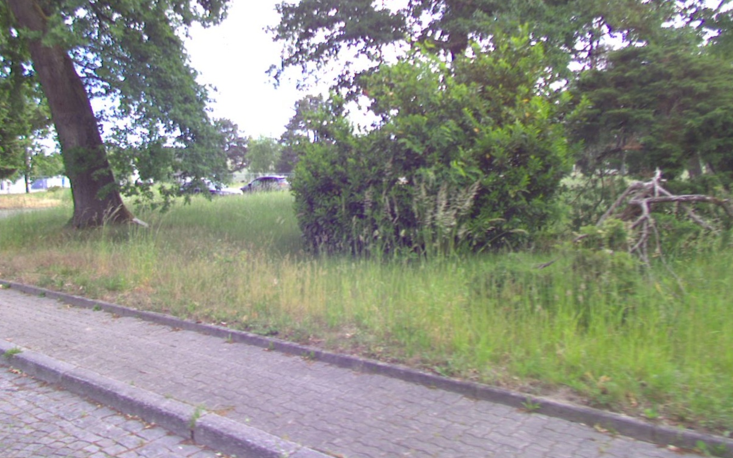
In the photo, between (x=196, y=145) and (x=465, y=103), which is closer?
(x=465, y=103)

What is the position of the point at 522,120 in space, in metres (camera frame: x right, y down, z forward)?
(2.43, -1.67, 9.78)

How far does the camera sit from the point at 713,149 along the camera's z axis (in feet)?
31.5

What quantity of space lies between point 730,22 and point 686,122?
19320 millimetres

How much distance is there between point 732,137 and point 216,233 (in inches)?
408

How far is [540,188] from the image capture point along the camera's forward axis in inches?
381

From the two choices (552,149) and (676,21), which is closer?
(552,149)

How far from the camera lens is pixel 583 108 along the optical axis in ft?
32.4

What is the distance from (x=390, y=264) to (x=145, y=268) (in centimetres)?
345

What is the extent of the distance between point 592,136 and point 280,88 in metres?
15.0

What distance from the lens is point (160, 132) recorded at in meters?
11.9

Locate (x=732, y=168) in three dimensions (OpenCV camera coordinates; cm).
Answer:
(542, -92, 973)

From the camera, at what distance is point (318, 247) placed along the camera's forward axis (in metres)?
10.8

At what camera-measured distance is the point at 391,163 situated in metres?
9.84

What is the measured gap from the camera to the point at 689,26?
13.6 meters

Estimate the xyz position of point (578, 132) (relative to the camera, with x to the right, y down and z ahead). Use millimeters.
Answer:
(3502, -1588, 10477)

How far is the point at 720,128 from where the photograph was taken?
31.6 feet

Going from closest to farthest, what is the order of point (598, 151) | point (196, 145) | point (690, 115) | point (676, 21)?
point (690, 115)
point (598, 151)
point (196, 145)
point (676, 21)

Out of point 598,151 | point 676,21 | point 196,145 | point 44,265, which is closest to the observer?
point 44,265

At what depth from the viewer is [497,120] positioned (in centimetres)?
982

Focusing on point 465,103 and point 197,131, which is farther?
point 197,131

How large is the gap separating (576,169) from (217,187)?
697 cm

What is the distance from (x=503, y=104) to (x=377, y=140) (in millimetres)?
2098
